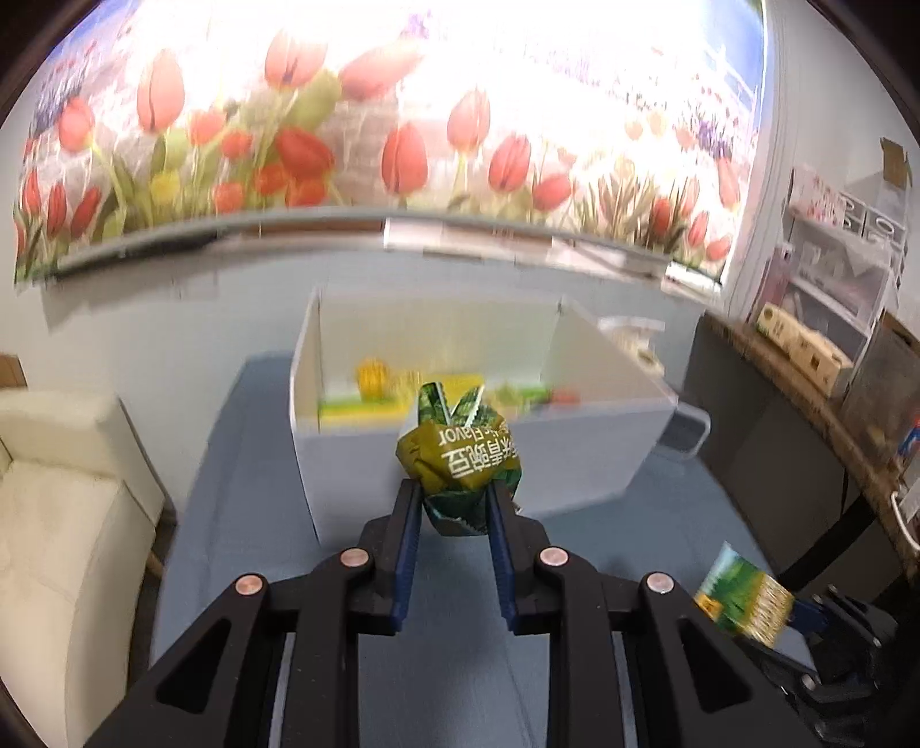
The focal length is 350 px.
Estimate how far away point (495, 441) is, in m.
0.123
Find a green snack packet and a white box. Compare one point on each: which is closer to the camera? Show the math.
Green snack packet: pixel (464, 447), depth ≈ 11.6 cm
White box: pixel (582, 455), depth ≈ 24.9 cm
Compare the depths: 11.6 < 24.9
Answer: green snack packet
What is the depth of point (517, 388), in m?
0.439
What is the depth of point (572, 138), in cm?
39.4
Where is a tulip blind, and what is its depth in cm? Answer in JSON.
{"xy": [611, 120], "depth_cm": 37.7}
